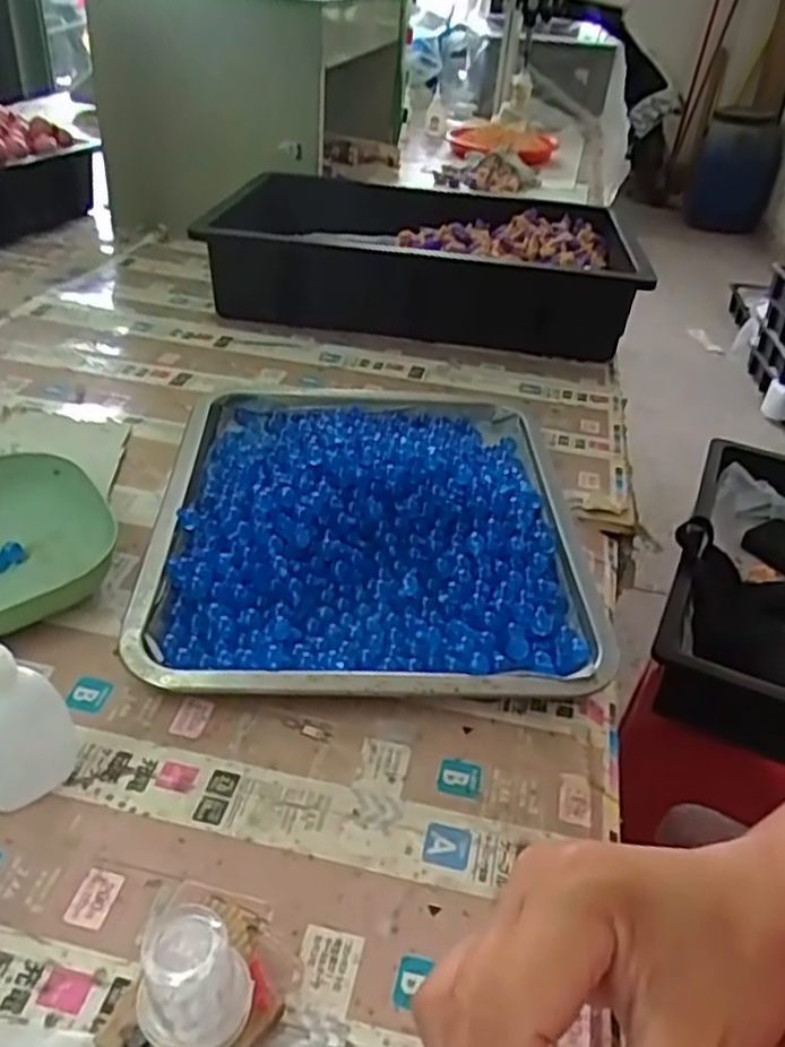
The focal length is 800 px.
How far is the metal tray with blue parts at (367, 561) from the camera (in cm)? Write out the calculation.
Edges: (121, 624), (613, 627)
Physical size ~ 32.0 cm
Size in pixels = sqrt((613 - 121)**2 + (627 - 624)**2) = 492 px
Distance = focal length * physical size / size in pixels = 800 * 32.0 / 492 = 52.0 cm
